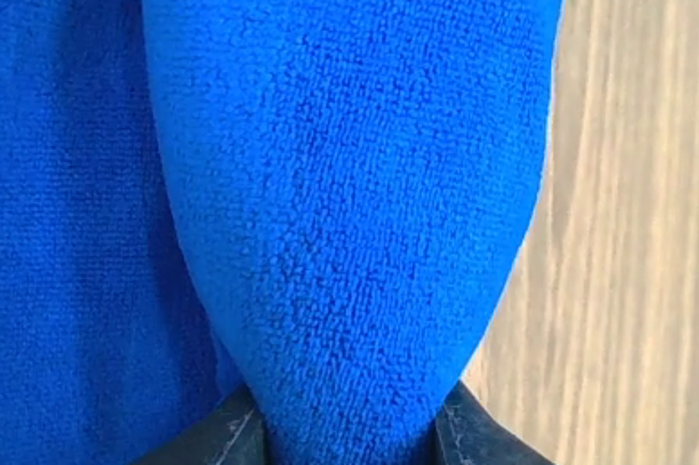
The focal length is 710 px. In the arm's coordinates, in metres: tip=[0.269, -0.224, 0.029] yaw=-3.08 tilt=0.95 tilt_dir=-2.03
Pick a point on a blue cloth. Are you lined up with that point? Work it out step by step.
Blue cloth: pixel (352, 15)
Spot straight below the gripper: (309, 362)
Gap right in the picture ≈ -0.020 m, ignoring height (the point only appears right of the landing spot because of the viewpoint)
Gap up in the picture ≈ 0.063 m
Picture right, in the arm's axes = (cos(yaw), sin(yaw)) = (cos(-3.08), sin(-3.08)) = (-0.998, -0.062)
Picture up, in the arm's axes = (-sin(yaw), cos(yaw)) = (0.062, -0.998)
Move = gap right × picture right + gap up × picture up = -0.020 × (-0.998, -0.062) + 0.063 × (0.062, -0.998) = (0.024, -0.062) m
Target = tip + move = (0.269, -0.224) + (0.024, -0.062) = (0.293, -0.286) m
Distance to move = √(0.024² + (-0.062)²) = 0.066 m
Lined up (within 0.02 m)? 0.066 ≥ 0.02, so no
